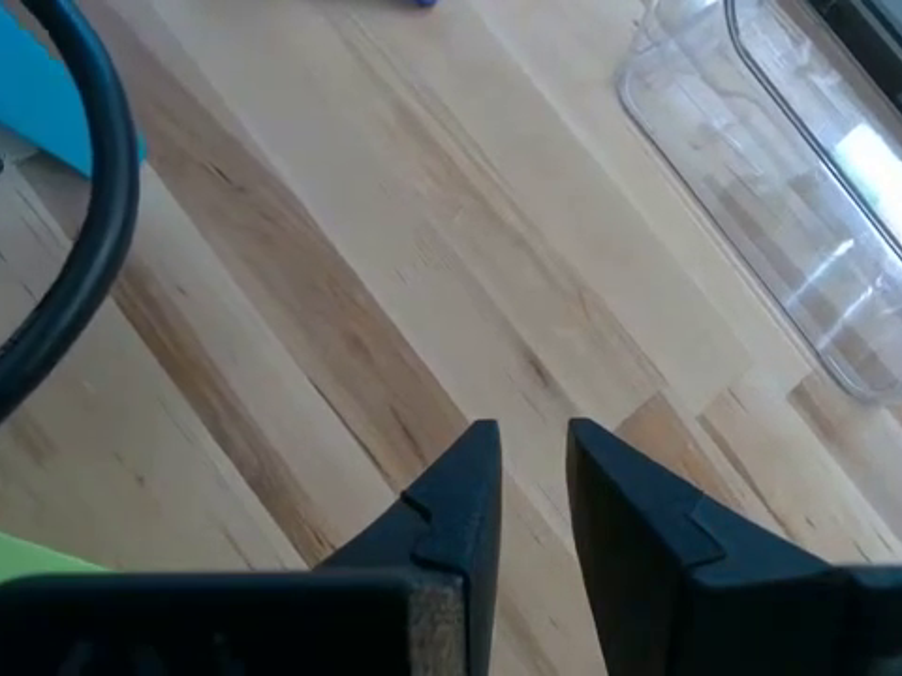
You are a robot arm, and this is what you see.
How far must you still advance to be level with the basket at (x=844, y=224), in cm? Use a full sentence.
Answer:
Only counting the approach direction, the basket at (x=844, y=224) is forward of the fingertip plane by 24.1 centimeters.
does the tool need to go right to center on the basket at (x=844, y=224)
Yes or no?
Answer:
Yes
